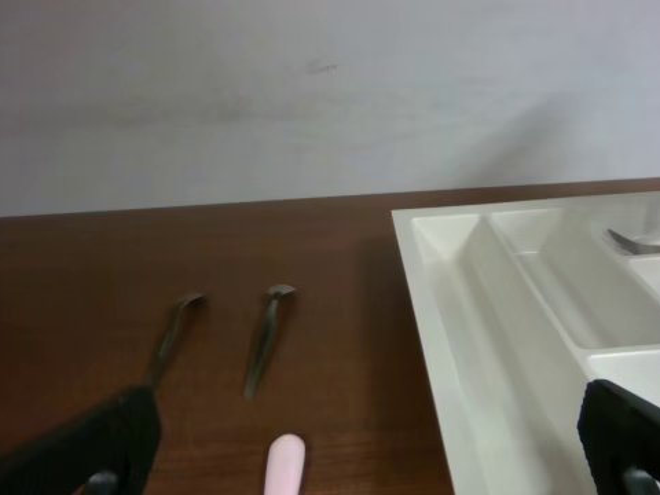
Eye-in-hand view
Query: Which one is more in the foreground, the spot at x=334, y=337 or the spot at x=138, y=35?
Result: The spot at x=334, y=337, I think.
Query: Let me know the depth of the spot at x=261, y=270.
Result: I'd say 485 mm.
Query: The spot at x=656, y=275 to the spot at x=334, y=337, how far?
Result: Roughly 279 mm in a straight line.
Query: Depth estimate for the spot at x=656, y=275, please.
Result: Somewhere near 353 mm.
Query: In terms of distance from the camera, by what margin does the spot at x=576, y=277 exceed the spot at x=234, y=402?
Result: Approximately 70 mm.
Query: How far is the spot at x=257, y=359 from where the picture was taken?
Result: 367 mm or so.
